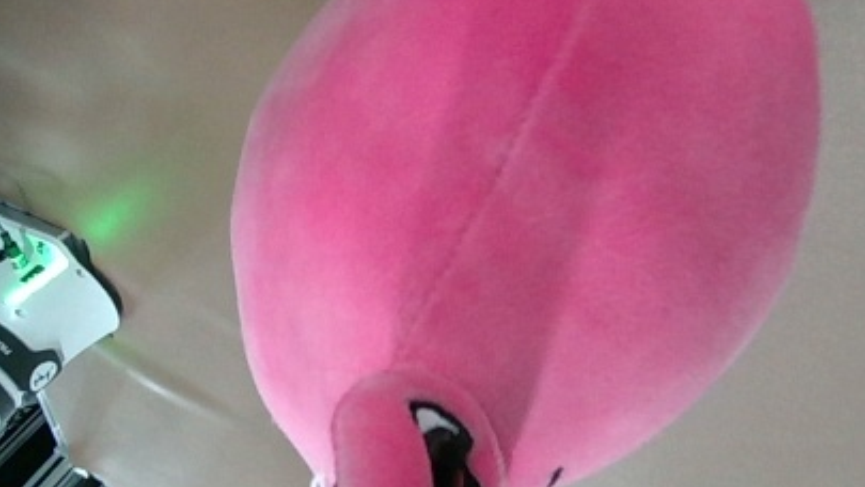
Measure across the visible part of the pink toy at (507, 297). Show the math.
True span ≈ 12.7 cm
Endpoints: (267, 90), (660, 429)
Apparent span = √((660 − 267)² + (429 − 90)²) = 519 px
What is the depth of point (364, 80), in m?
0.188
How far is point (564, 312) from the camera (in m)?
0.179
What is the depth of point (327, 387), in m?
0.176
